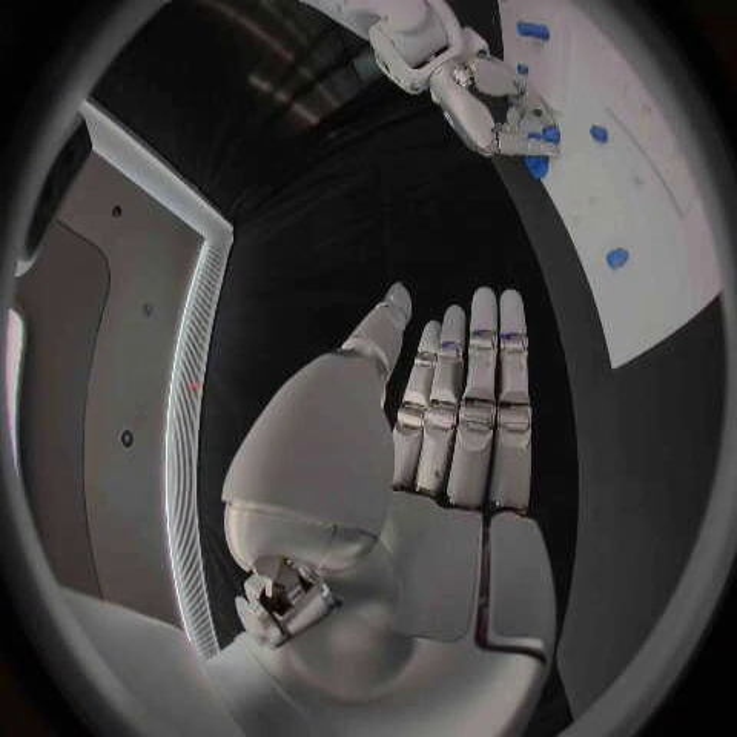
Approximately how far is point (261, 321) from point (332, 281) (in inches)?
16.03

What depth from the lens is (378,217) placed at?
0.816 meters

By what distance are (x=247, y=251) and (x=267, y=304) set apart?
0.515 m

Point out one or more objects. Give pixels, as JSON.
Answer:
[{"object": "board", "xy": [645, 229]}]

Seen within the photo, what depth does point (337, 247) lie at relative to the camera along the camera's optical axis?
86.1 centimetres

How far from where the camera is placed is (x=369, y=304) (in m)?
0.735

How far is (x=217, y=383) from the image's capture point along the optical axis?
999 mm

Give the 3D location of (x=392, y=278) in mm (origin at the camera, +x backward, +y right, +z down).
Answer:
(-723, 69, -258)

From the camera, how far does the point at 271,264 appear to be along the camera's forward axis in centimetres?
101.2

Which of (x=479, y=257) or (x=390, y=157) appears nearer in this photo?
(x=479, y=257)

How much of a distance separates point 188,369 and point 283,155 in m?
1.234

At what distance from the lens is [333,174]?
100.1 centimetres

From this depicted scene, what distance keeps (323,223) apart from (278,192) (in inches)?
25.13

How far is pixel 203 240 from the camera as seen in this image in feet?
3.536

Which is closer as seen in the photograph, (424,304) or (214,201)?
(424,304)

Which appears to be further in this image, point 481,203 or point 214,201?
point 214,201

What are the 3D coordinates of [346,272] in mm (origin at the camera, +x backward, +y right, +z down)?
(-812, -107, -312)

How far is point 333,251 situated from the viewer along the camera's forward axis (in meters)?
0.862
